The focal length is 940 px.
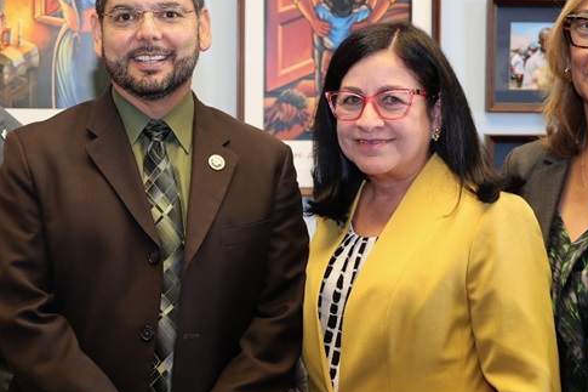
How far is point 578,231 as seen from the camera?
79.9 inches

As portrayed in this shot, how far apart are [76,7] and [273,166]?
1.69m

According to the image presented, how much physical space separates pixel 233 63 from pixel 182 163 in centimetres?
159

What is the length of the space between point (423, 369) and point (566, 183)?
583 millimetres

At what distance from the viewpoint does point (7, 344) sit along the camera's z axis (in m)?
1.87

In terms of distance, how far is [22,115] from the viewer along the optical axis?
11.3 ft

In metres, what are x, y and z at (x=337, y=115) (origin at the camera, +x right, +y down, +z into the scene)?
(0.09, -0.16, 1.94)

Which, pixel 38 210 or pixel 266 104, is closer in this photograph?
pixel 38 210

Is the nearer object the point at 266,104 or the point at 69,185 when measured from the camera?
the point at 69,185

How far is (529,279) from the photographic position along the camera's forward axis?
72.2 inches

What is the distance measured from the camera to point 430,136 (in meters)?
1.96

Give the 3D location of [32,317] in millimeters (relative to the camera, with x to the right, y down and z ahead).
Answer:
(-523, 243, 1861)

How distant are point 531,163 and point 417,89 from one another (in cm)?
47

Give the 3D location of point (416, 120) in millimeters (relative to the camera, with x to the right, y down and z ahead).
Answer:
(242, -150, 1899)

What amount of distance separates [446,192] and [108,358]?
0.76 meters

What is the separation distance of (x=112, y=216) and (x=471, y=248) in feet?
2.34

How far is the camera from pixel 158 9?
199 centimetres

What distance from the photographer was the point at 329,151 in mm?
2108

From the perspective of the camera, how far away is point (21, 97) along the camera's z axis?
3.44 m

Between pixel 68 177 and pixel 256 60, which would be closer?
pixel 68 177

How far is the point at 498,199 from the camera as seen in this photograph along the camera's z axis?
1.89 m
